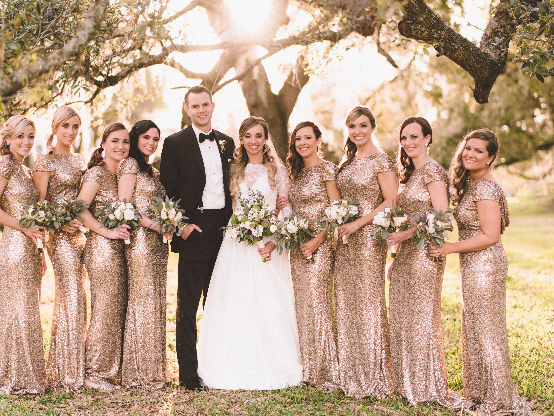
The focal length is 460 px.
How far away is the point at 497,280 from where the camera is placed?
425 centimetres

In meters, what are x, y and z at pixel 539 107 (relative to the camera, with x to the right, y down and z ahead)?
(13.57, -5.20, 24.27)

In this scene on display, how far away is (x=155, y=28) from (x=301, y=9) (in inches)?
170

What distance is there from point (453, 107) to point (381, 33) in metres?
15.8

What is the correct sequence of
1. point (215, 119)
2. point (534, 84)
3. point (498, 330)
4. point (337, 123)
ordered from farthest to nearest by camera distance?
1. point (534, 84)
2. point (337, 123)
3. point (215, 119)
4. point (498, 330)

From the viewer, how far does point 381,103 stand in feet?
44.0

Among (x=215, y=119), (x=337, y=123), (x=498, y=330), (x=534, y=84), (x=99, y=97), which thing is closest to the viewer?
(x=498, y=330)

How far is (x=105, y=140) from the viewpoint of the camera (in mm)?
4834

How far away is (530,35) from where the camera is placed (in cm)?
410

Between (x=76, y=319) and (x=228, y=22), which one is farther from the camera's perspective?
(x=228, y=22)

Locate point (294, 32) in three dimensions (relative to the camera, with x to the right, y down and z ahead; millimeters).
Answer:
(250, -2492, 6524)

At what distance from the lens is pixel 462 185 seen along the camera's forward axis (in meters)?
4.53

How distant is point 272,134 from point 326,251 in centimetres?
378

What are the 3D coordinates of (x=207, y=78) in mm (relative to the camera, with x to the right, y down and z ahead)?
(-1105, -2053, 7220)

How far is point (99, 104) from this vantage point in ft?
25.2

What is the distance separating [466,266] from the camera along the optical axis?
4.37 m

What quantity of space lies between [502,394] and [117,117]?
7.16 metres

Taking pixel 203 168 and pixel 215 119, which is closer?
pixel 203 168

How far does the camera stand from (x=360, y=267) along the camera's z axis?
4748mm

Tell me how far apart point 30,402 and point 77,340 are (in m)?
0.70

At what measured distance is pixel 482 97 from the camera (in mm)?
5554

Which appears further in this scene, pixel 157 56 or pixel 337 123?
pixel 337 123

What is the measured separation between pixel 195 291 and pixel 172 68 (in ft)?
13.6
